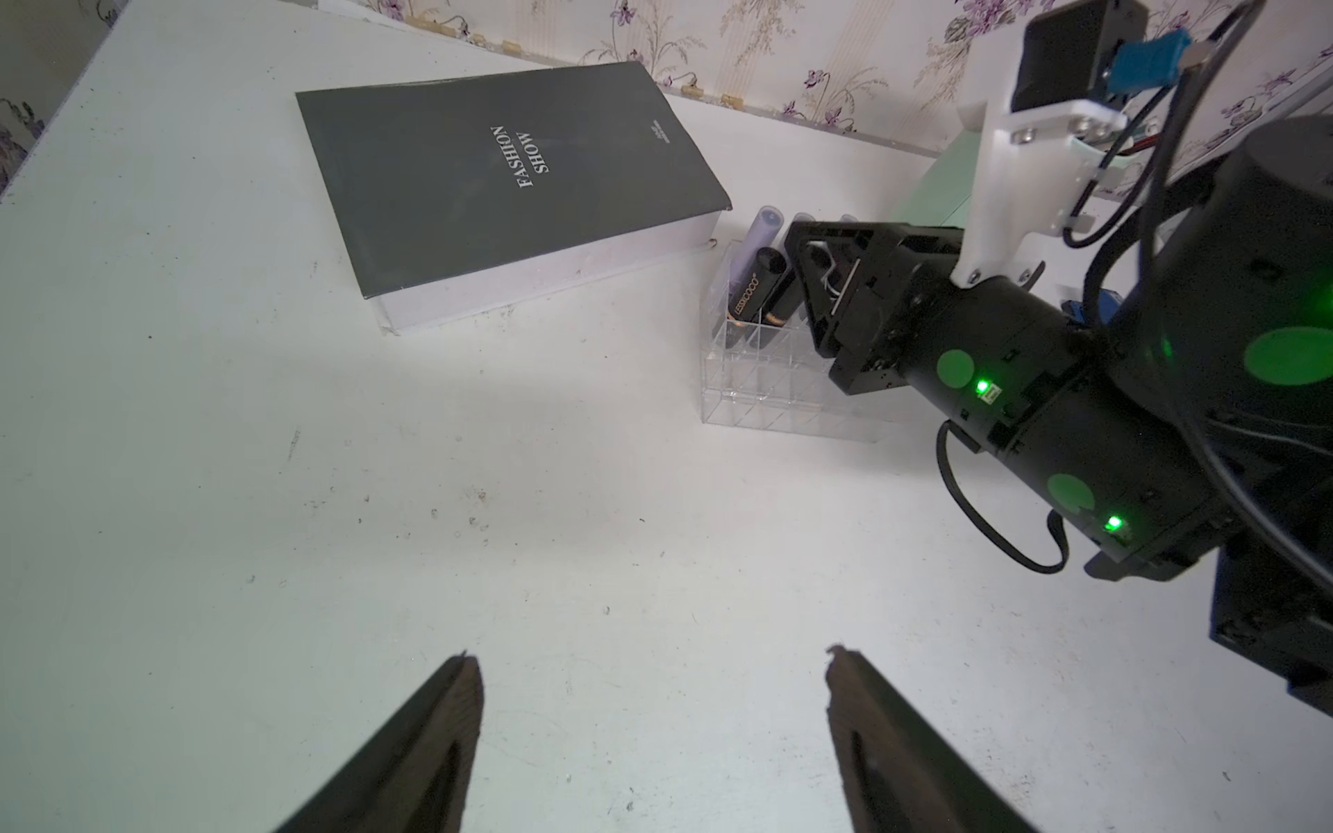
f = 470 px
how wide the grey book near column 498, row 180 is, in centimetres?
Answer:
17.6 centimetres
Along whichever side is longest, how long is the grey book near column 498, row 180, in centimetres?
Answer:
26.9 centimetres
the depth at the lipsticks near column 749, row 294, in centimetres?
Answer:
29.4 centimetres
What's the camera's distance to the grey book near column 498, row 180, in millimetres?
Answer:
326 millimetres
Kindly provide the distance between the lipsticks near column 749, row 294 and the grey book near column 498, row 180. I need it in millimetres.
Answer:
191 millimetres
